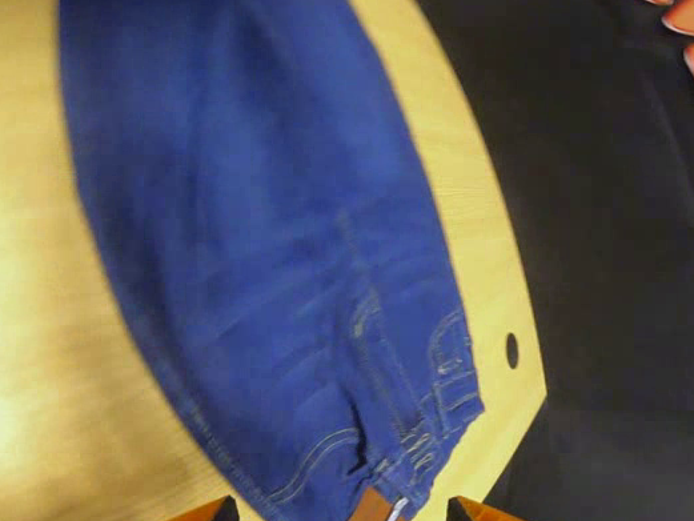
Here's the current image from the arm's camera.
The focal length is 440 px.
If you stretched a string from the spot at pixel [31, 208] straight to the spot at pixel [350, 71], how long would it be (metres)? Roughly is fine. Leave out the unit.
0.33
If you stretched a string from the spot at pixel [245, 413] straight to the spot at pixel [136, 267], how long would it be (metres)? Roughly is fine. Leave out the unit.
0.11
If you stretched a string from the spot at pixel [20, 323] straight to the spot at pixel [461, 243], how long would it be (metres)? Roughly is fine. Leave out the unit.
0.45
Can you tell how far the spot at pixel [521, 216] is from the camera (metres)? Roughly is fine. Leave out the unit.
0.64
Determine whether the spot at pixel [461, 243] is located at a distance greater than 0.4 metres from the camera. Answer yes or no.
Yes.
